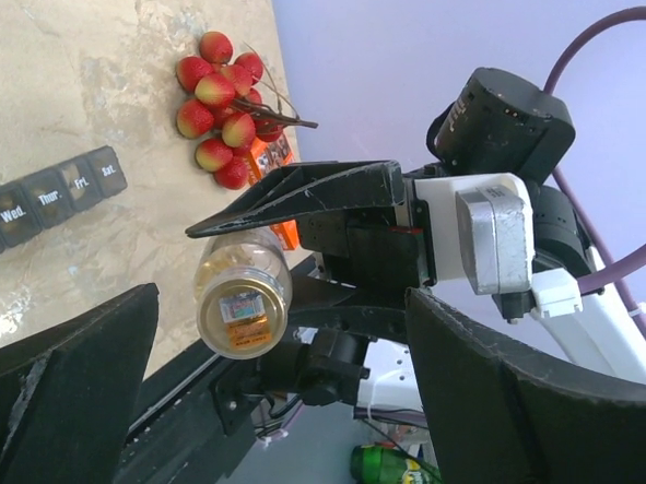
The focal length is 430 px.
sideways move needed to align with the orange box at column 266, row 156 (mm)? Leave out the unit. Positive means right.
Answer:
-39
How far is it, along the gripper's heading, from the fingertips to the orange box (mm)? Leave out the unit.
Answer:
372
